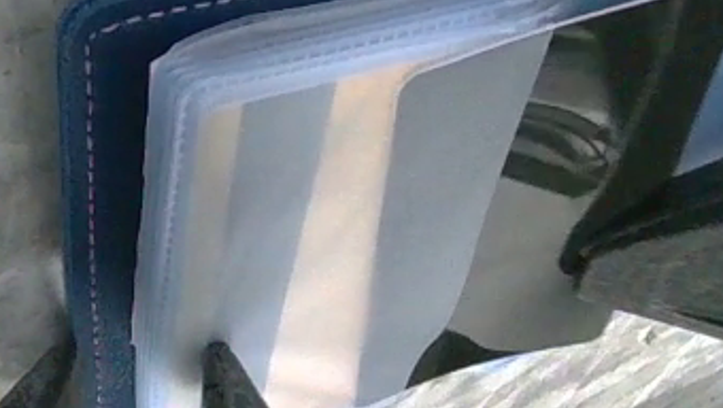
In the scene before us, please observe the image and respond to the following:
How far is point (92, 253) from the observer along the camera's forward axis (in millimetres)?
123

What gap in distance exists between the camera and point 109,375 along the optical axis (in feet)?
0.46

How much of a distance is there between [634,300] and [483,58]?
6.7cm

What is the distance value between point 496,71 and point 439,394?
11.0 cm

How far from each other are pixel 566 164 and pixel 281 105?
0.06m

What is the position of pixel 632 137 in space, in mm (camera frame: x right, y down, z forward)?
(42, -10, 157)

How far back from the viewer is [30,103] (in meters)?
0.11

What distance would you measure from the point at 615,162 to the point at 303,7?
2.68 inches

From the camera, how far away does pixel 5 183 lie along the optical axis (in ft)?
0.38

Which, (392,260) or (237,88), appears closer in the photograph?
(237,88)

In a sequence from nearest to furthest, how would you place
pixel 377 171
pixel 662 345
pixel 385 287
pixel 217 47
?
pixel 217 47 < pixel 377 171 < pixel 385 287 < pixel 662 345

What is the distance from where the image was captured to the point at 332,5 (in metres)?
0.12

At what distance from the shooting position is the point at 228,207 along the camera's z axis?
12.0 cm

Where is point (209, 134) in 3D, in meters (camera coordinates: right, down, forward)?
(-0.018, -0.008, 0.109)

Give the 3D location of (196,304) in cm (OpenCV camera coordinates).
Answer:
(-2.4, 1.5, 13.0)

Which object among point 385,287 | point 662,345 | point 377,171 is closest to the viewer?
point 377,171

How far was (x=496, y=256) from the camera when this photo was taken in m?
0.16

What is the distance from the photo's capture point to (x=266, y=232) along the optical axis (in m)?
0.13

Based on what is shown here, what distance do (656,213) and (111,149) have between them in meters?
0.10

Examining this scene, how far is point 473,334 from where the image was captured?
17.7cm

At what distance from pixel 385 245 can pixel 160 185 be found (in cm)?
4.3

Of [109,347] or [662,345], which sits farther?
[662,345]

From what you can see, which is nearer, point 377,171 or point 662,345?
point 377,171
